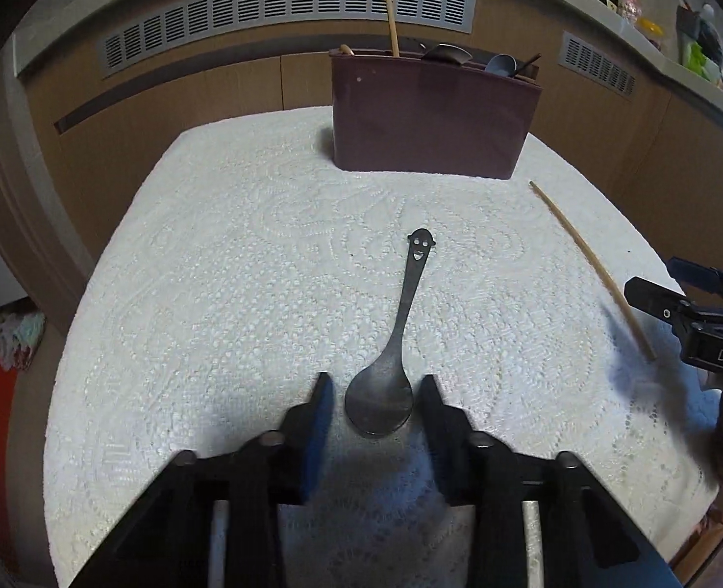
Prompt: Compute the depth of the surface at 125,231 in camera coordinates.
A) 42 cm B) 20 cm
Response: B)

Prompt: How far is the surface at 274,183 from the surface at 125,231?
A) 9 cm B) 14 cm
Response: B)

Prompt: What distance is the surface at 153,465 from the camera at?
A) 5 cm B) 10 cm C) 3 cm
Response: B)

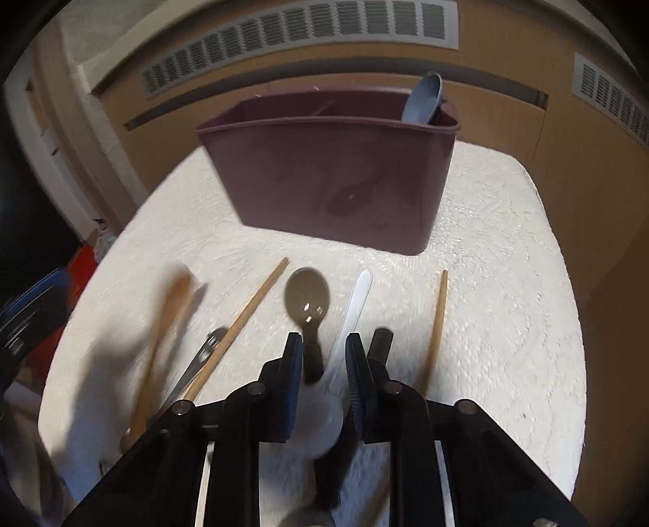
Prompt: Compute the depth of the surface at 142,402 in camera coordinates.
A) 29 cm B) 14 cm C) 61 cm D) 130 cm
Response: B)

Prompt: How far is the surface at 142,402 from the surface at 400,365?
A) 19 cm B) 12 cm C) 32 cm D) 7 cm
Response: A)

Prompt: What distance is the surface at 140,148 from the camera at?
A) 14 cm B) 25 cm C) 46 cm D) 7 cm
Response: C)

